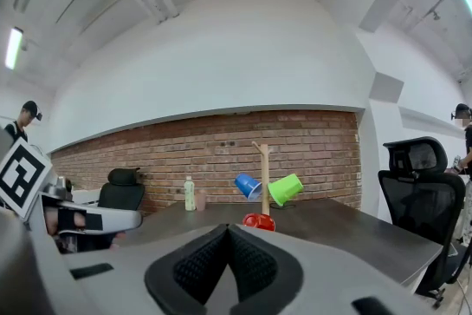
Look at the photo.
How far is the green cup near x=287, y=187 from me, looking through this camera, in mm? About 319 millimetres
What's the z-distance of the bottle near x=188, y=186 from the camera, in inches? About 31.7 inches
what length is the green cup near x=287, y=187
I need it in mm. About 82 millimetres
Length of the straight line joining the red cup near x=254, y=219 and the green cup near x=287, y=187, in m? About 0.119 metres
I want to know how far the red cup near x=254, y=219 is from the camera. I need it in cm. About 30.7 centimetres
